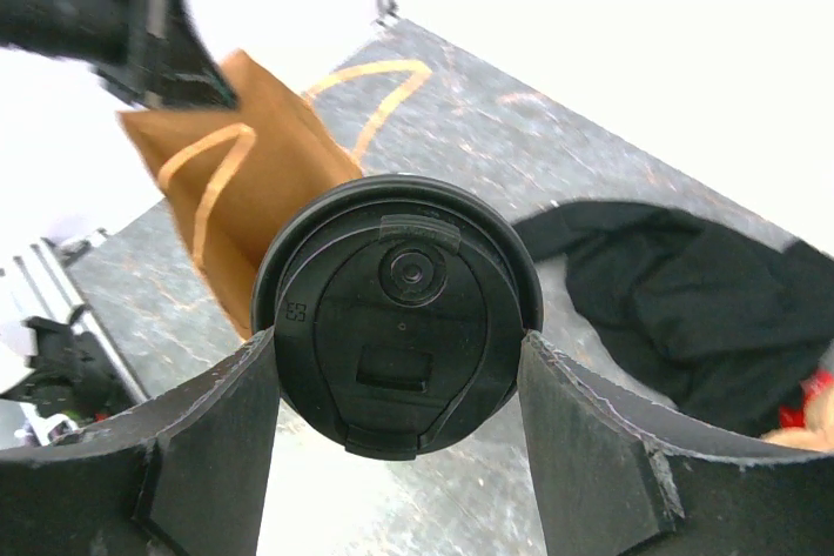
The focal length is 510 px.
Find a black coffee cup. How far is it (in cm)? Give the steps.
Pixel: (398, 312)
Edges: (293, 407), (502, 219)
Span in the image = √((502 − 293)² + (407 − 219)²) = 281 px
Actual span ≈ 8.1 cm
Distance from the camera = focal length × actual span / span in the image = 510 × 8.1 / 281 = 14.7 cm
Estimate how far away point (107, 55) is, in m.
0.33
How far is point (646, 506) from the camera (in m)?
0.07
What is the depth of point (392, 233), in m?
0.13
